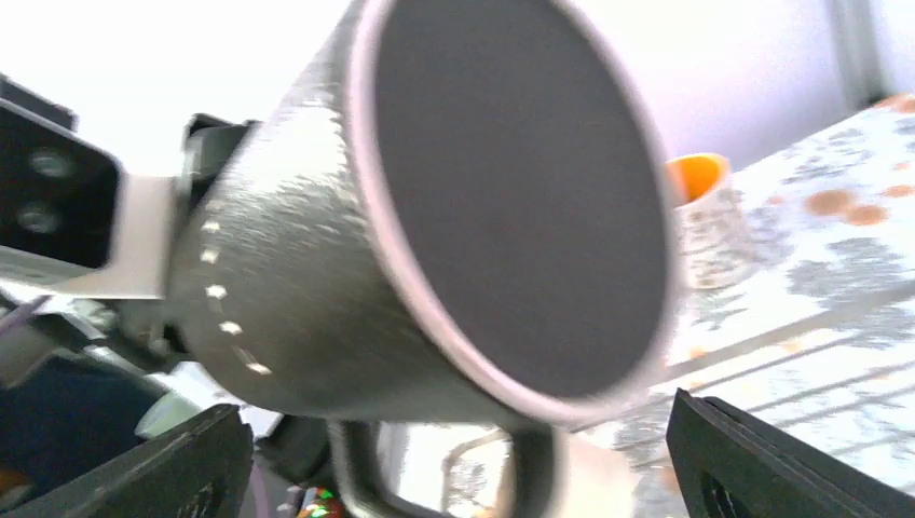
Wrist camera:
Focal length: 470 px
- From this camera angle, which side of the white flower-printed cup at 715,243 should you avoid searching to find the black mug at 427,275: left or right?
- Right.
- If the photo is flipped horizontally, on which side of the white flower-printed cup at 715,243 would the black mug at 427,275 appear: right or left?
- Right.
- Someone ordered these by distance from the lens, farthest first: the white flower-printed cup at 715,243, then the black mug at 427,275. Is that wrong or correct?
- Correct.
